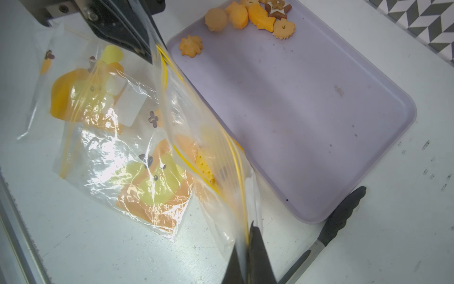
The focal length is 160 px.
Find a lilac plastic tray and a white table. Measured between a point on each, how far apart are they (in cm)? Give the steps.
Lilac plastic tray: pixel (307, 110), depth ≈ 27.7 cm
White table: pixel (98, 246), depth ≈ 22.2 cm
Difference across the image ≈ 37.0 cm
Depth difference = 27.7 − 22.2 = 5.5 cm
Total distance = √(difference across the image² + depth difference²) = √(37.0² + 5.5²) = 37.4 cm
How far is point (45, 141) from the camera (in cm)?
26.1
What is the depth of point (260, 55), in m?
0.306
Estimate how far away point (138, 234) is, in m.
0.226
